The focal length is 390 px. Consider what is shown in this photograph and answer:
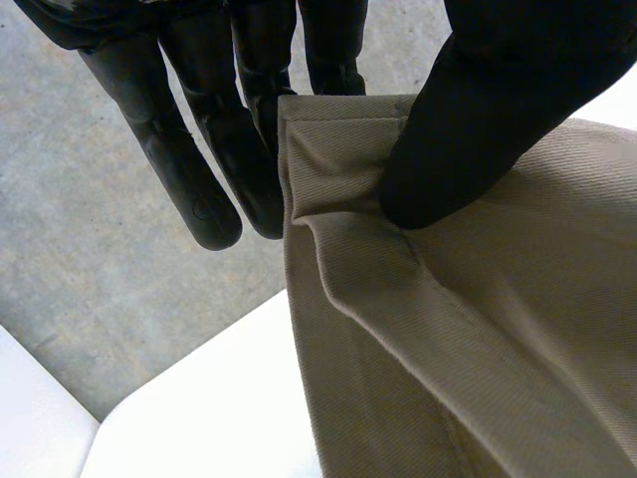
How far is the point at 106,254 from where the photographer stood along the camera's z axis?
54.4cm

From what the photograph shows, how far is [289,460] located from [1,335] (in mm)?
429

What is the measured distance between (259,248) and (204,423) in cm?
26.6

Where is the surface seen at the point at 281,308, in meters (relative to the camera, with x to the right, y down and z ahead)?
(-0.056, 0.097, 0.575)

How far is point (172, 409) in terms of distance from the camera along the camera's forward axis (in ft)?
1.582

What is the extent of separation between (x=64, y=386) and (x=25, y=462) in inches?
6.01

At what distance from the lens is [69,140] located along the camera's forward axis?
0.505 m

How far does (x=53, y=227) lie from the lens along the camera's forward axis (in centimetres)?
51.8

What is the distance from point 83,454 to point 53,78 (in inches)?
18.69

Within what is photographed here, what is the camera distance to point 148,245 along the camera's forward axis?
0.559 metres

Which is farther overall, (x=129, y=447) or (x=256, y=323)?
(x=256, y=323)

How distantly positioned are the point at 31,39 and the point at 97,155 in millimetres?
150

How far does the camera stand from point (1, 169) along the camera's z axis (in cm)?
48.8

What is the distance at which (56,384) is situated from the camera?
52.8cm

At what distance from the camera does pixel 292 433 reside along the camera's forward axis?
0.342 metres

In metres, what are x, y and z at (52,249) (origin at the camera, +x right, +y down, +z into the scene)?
(-0.360, 0.010, 0.522)

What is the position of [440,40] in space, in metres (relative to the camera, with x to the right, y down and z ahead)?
(0.198, -0.330, 0.634)

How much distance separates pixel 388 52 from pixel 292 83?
0.544 ft

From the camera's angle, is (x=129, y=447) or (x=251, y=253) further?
(x=251, y=253)

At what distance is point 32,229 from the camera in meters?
0.511

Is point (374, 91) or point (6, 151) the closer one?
point (6, 151)
